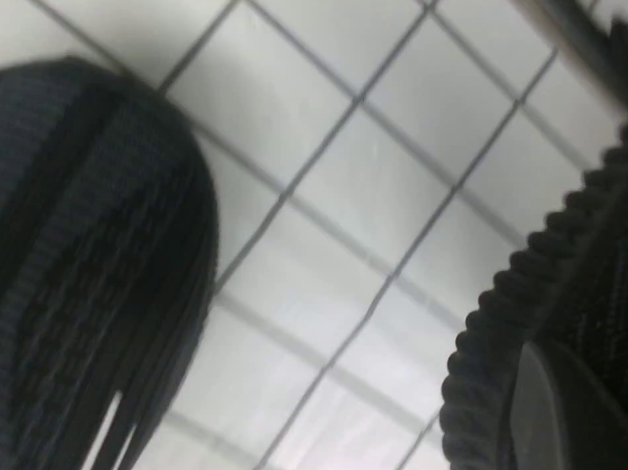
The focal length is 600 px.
Depth of pixel (128, 183) from the viewer? Use millimetres. Tell me briefly.
=> The z-distance from the camera to pixel (128, 183) is 131 mm.
Length of the straight line joining pixel (320, 106) and pixel (178, 418)? Use millimetres. Tell me briefly.
=> The actual distance between pixel (320, 106) and pixel (178, 418) is close to 108 mm.
What distance separates pixel (320, 106) from the camera? Use millimetres. Tell me briefly.
=> The distance between the lens and pixel (320, 106) is 191 mm.
how far away is pixel (178, 418) from the camera in this shot
Use millimetres. Tell me briefly.
=> The z-distance from the camera to pixel (178, 418) is 188 mm.
Is the gap between the camera and pixel (25, 118) smaller than 90 mm? (Y/N)
=> N
Check: pixel (535, 69) nearer than 100 mm to camera? (Y/N)
=> N
Is the separation between pixel (270, 143) and the camera under 100 mm? (Y/N)
=> N
How far away does pixel (101, 223) sit from the point where this was shot? Use millimetres. Tell me briefly.
=> From where the picture was taken, pixel (101, 223) is about 128 mm away.
